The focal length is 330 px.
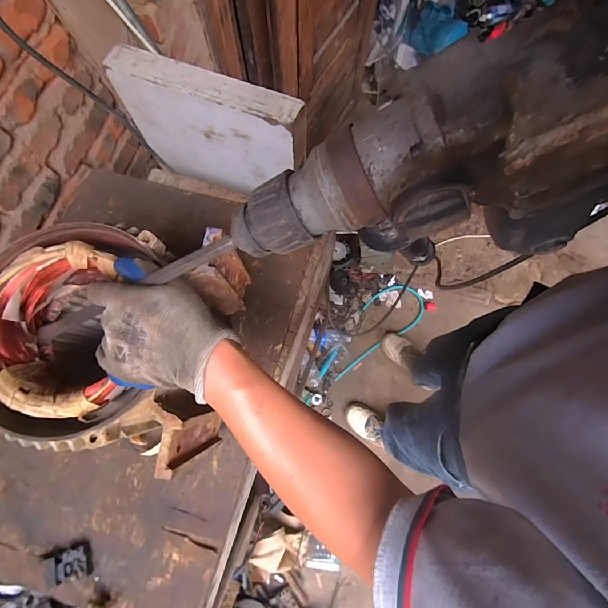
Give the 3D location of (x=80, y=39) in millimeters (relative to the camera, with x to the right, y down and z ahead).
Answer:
(-464, -550, 687)

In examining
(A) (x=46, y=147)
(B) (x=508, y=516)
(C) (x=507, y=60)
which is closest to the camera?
(C) (x=507, y=60)

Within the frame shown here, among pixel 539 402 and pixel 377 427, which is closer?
pixel 539 402

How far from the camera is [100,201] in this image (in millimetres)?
634

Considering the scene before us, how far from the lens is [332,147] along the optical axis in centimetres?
20.6

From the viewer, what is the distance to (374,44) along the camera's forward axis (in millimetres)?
1362

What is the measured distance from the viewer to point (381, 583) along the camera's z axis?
222mm

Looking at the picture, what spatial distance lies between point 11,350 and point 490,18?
2.03 m

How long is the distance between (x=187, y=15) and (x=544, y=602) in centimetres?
103.1

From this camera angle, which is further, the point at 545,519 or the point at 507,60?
the point at 545,519

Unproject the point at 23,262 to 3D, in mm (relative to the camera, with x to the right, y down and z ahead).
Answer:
(-294, -44, 347)

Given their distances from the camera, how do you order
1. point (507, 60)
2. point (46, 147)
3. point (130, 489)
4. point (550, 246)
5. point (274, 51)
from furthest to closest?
point (274, 51), point (46, 147), point (130, 489), point (550, 246), point (507, 60)

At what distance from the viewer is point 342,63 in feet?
4.01

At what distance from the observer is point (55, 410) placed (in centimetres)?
31.7

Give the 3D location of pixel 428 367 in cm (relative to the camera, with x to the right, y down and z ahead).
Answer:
(38.6, 19.5, 102.3)

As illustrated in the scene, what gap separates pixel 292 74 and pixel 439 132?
94.6cm

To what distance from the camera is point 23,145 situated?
64.1cm

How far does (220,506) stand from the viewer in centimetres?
51.5

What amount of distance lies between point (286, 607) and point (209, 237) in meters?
1.42

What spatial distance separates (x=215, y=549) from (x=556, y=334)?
0.55 meters

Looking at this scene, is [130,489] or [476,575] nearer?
[476,575]

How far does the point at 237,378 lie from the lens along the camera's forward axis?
0.952 feet

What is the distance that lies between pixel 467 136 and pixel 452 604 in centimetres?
25.0
